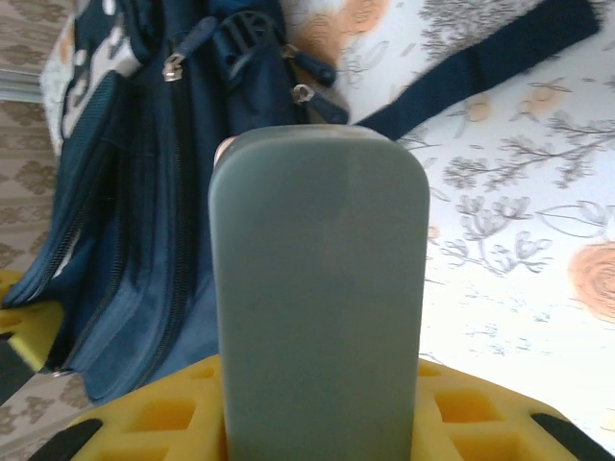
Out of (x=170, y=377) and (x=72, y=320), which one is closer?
(x=170, y=377)

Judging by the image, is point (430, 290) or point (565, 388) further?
point (430, 290)

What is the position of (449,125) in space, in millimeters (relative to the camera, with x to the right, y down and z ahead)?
(76, -57, 205)

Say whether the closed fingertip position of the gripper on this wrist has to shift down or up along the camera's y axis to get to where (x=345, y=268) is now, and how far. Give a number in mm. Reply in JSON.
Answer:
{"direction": "up", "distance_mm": 30}

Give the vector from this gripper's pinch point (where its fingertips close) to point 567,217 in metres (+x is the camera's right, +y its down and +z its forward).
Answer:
(0.119, -0.042, 0.081)

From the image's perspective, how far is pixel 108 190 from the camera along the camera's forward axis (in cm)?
24.4

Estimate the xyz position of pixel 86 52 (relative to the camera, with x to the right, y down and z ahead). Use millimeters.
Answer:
(-173, -138, 287)

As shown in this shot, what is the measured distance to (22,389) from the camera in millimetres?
648

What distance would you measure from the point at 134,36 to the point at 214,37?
0.063 meters

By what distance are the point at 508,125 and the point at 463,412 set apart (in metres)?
0.159

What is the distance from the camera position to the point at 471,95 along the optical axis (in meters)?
0.194

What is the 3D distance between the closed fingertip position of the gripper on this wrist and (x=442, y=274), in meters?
0.147

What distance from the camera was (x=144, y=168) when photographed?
22.7 cm

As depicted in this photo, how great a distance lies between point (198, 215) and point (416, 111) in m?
0.139

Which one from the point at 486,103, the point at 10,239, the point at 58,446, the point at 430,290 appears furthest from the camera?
the point at 10,239

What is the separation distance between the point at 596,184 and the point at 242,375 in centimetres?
17.9

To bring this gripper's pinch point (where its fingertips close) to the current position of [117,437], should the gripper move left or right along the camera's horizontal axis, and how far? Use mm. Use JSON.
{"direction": "left", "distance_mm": 31}

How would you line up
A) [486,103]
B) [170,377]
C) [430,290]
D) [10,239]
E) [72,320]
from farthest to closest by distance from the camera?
[10,239]
[72,320]
[430,290]
[486,103]
[170,377]

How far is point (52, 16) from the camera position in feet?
1.898

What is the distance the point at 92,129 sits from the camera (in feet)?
0.737

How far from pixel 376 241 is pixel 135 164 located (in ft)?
0.691

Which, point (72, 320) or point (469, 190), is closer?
point (469, 190)

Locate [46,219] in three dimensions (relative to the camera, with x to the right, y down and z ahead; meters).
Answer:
(-0.510, -0.021, 0.718)

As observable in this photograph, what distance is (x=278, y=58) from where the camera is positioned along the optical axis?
0.228m

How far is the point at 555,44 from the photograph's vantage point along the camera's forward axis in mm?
168

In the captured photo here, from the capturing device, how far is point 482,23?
0.187m

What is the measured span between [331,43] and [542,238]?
17.6 centimetres
